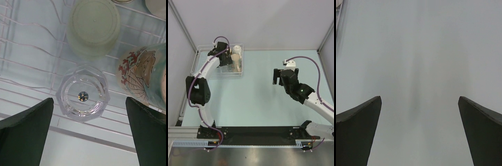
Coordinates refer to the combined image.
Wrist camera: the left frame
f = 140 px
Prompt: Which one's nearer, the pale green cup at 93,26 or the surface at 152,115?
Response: The surface at 152,115

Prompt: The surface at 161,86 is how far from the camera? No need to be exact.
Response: Approx. 113mm

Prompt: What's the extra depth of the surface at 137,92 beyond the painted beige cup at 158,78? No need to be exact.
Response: Approx. 50mm

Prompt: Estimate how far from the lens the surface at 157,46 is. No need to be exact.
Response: Approx. 148mm

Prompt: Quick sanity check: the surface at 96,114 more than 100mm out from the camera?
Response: Yes

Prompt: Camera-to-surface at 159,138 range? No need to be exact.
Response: Approx. 74mm

